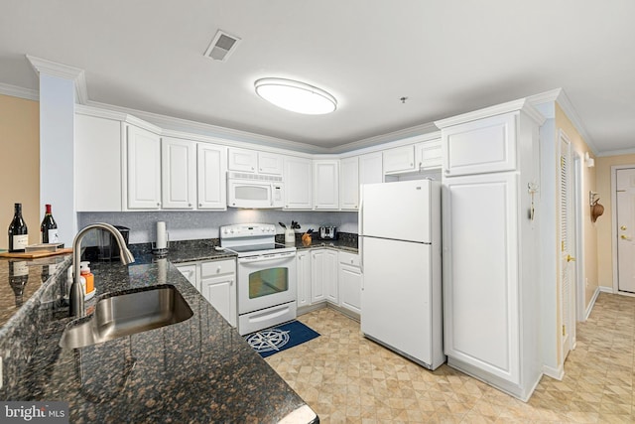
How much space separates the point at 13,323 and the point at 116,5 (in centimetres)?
155

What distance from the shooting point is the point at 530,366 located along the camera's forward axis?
2.10 meters

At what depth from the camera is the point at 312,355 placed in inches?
102

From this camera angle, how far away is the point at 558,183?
231 cm

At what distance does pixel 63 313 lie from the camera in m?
1.17

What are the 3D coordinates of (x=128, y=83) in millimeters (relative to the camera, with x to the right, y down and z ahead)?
(-1535, -1040, 2225)

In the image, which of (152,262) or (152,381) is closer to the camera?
(152,381)

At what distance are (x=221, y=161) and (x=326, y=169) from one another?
1504 millimetres

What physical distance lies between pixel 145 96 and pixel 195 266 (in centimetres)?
163

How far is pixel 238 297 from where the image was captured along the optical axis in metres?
2.94

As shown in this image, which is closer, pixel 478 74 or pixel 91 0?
pixel 91 0

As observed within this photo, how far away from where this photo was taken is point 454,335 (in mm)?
2344

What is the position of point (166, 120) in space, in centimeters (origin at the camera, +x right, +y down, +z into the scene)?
(-167, -100, 302)

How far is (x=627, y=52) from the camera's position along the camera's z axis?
1729 millimetres

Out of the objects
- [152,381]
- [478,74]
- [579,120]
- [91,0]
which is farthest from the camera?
[579,120]

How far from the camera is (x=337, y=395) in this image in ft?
6.75

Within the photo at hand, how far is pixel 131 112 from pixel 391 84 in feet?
8.45

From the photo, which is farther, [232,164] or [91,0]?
[232,164]

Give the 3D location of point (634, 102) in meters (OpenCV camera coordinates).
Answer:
(2.91, -1.00, 2.51)

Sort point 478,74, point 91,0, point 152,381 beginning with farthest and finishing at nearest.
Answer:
point 478,74
point 91,0
point 152,381

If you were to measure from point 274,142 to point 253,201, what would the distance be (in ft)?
3.43

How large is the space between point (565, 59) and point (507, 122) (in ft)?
1.56

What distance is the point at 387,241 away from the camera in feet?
8.72
